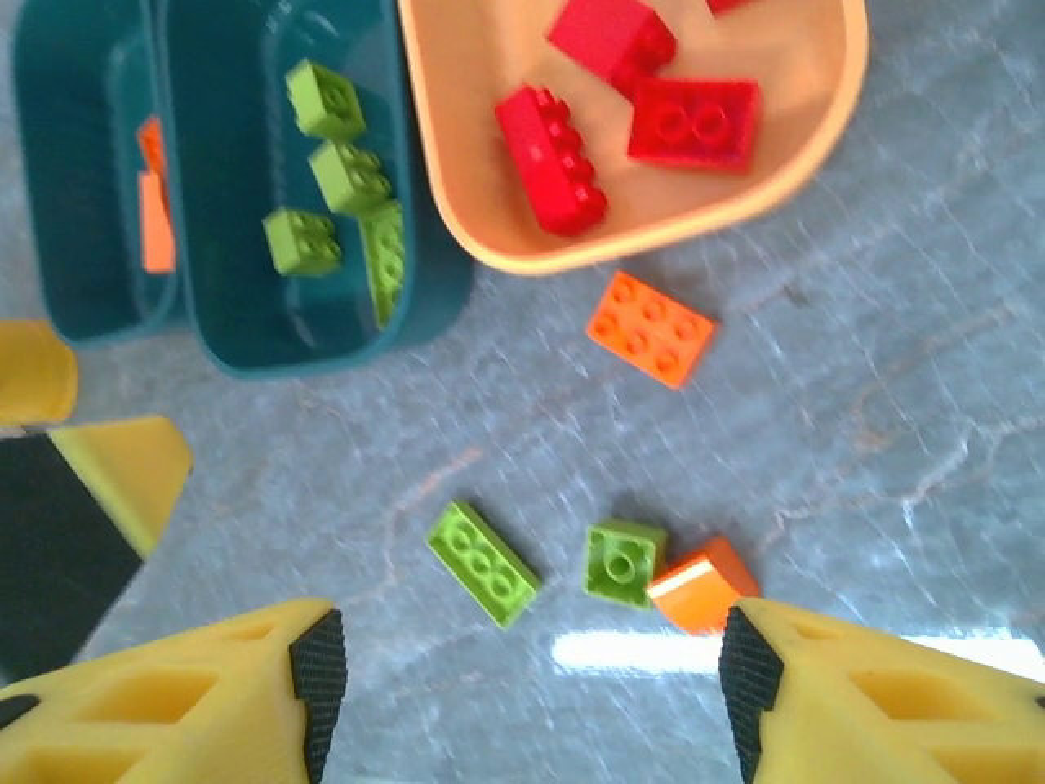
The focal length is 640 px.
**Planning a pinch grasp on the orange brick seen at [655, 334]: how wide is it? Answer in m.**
Looks like 0.032m.

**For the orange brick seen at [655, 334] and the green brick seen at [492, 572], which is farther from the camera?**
Farther: the green brick

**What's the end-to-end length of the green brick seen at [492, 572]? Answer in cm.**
It measures roughly 6.5cm.

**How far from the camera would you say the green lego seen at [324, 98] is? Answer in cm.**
Around 34.3cm.

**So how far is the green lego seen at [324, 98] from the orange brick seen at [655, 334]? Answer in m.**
Somewhere around 0.224m.

